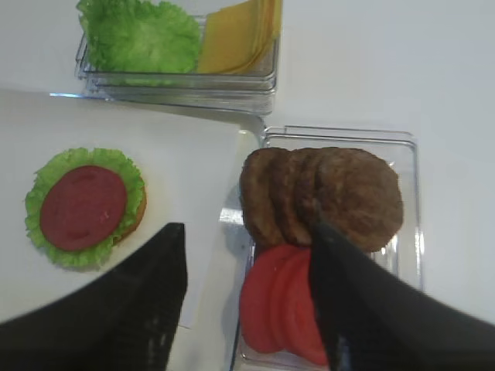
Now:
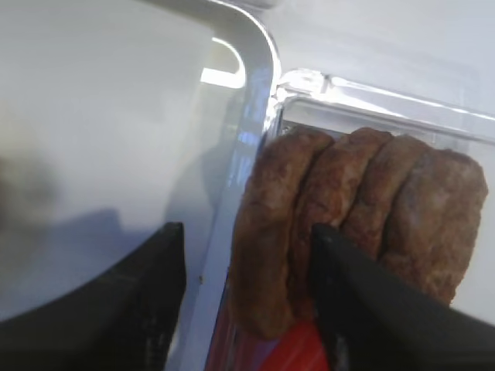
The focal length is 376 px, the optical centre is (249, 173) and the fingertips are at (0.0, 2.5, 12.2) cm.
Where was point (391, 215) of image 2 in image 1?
[316, 172]
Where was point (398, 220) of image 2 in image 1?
[318, 172]
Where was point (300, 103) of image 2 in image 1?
[274, 139]
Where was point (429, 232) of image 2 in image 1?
[333, 174]
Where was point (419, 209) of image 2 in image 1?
[326, 166]
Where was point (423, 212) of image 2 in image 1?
[328, 167]
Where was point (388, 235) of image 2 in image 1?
[315, 180]
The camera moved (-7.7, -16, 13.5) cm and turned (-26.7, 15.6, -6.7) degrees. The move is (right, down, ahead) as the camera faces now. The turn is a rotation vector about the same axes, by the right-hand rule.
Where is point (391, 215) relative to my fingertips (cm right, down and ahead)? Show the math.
In image 1: (316, 172)
Lens distortion: small
With the camera's turn undone = (316, 172) rotated by (26.7, -15.6, 6.7) degrees = (224, -14)
Shift in y = -14 - 215 = -229 px
Pixels from centre = -14 - 173 = -187 px
Depth = (focal length * move down - pixels from centre * move ahead) / shift = (376 * (-16) - (-187) * 13.5) / (-229) = (-6016 - (-2524.5)) / (-229) = -3491.5 / (-229) = 15.2 cm
Right of the camera = (x - centre x) * depth / focal length = (391 - 249) * 15.2 / 376 = 5.7 cm
Down from the camera = (y - centre y) * depth / focal length = (215 - 173) * 15.2 / 376 = 1.7 cm
From the fingertips = (right, down, depth) - fingertips = (5.7, 1.7, 15.2) - (0.0, 2.5, 12.2) = (5.7, -0.8, 3.0) cm
Between the fingers? no
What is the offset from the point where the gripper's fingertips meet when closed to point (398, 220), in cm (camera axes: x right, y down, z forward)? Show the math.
In image 1: (318, 172)
Lens distortion: small
With the camera's turn undone = (318, 172) rotated by (26.7, -15.6, 6.7) degrees = (226, -14)
Shift in y = -14 - 220 = -234 px
Pixels from centre = -14 - 173 = -187 px
Depth = (focal length * move down - pixels from centre * move ahead) / shift = (376 * (-16) - (-187) * 13.5) / (-234) = (-6016 - (-2524.5)) / (-234) = -3491.5 / (-234) = 14.9 cm
Right of the camera = (x - centre x) * depth / focal length = (398 - 249) * 14.9 / 376 = 5.9 cm
Down from the camera = (y - centre y) * depth / focal length = (220 - 173) * 14.9 / 376 = 1.9 cm
From the fingertips = (right, down, depth) - fingertips = (5.9, 1.9, 14.9) - (0.0, 2.5, 12.2) = (5.9, -0.6, 2.7) cm
Between the fingers? no
